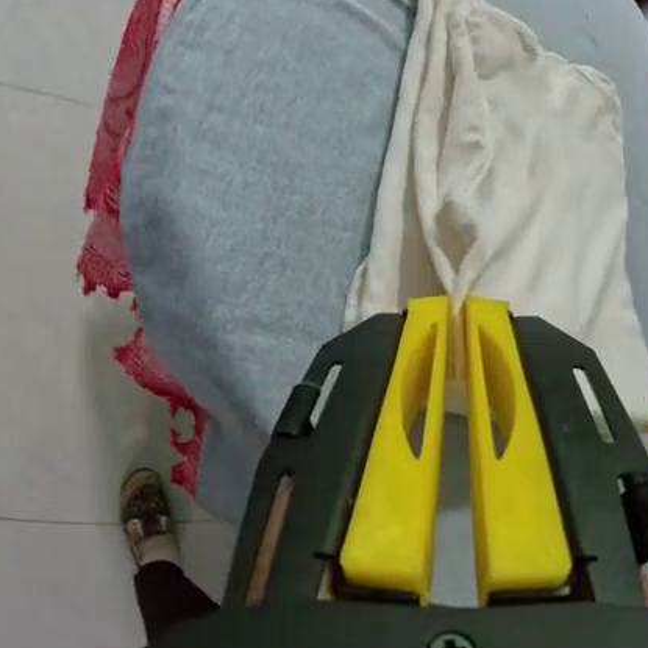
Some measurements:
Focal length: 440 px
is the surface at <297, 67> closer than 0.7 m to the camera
Yes
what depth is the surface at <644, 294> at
0.511 m
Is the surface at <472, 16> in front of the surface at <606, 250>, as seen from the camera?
Yes
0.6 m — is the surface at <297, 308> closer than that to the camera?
Yes
